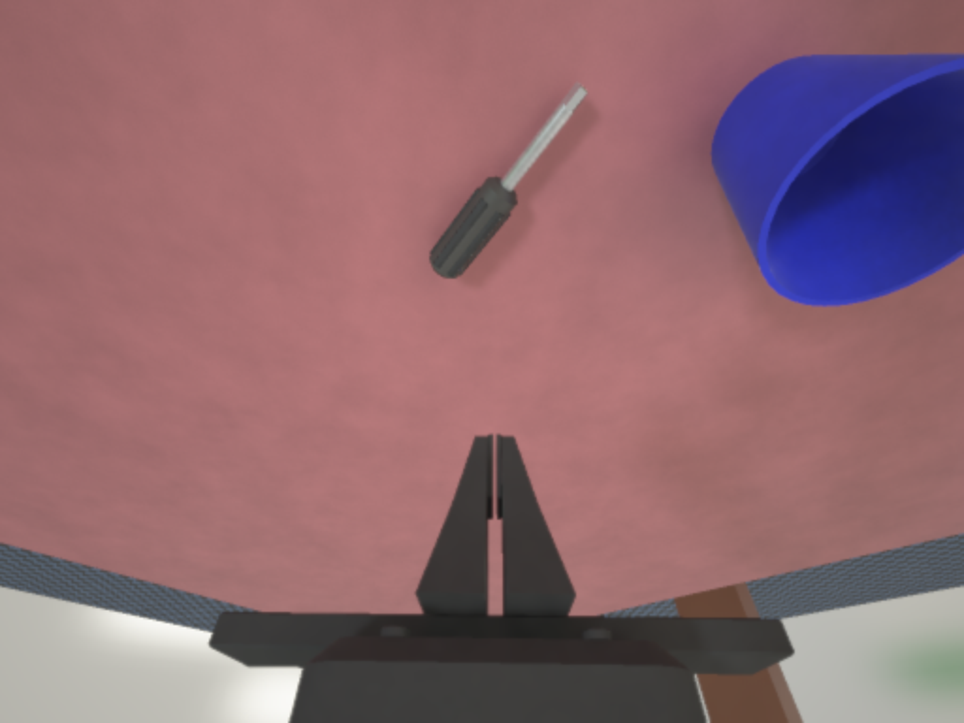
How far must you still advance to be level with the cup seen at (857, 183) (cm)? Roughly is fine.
14 cm
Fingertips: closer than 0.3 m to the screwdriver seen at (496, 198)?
yes
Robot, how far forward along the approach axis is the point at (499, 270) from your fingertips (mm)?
168 mm
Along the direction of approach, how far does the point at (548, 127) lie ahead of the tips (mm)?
155 mm
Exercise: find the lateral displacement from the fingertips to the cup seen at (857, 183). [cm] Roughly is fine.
right by 17 cm
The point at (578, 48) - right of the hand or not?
yes
